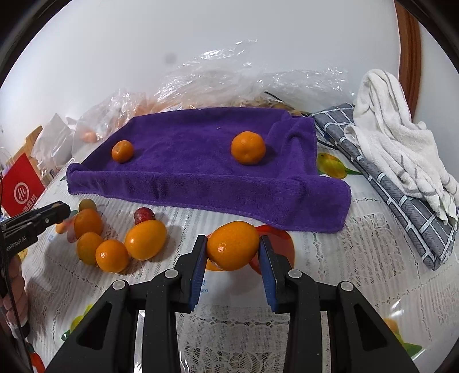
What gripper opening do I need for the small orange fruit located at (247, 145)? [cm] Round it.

4 cm

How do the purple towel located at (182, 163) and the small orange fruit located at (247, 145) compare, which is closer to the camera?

The small orange fruit

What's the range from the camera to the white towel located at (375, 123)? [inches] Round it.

8 in

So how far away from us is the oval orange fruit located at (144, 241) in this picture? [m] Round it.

0.13 m

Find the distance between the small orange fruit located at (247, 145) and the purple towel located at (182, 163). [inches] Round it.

4 in

